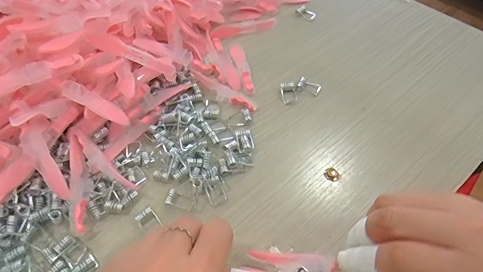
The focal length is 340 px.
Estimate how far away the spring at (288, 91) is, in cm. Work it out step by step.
Edges: (288, 82), (288, 104)
True size: about 2.2 cm
Size in the image = 104 - 82 = 22 px
Depth = focal length * true size / size in the image = 340 * 2.2 / 22 = 34.0 cm
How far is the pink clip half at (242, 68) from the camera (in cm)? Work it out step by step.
Edges: (233, 44), (252, 93)
True size: about 5.3 cm
Size in the image = sqrt((252 - 233)^2 + (93 - 44)^2) = 53 px
Depth = focal length * true size / size in the image = 340 * 5.3 / 53 = 34.0 cm
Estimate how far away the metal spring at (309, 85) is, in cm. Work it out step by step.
Edges: (297, 81), (319, 92)
True size: about 2.4 cm
Size in the image = sqrt((319 - 297)^2 + (92 - 81)^2) = 25 px
Depth = focal length * true size / size in the image = 340 * 2.4 / 25 = 32.6 cm
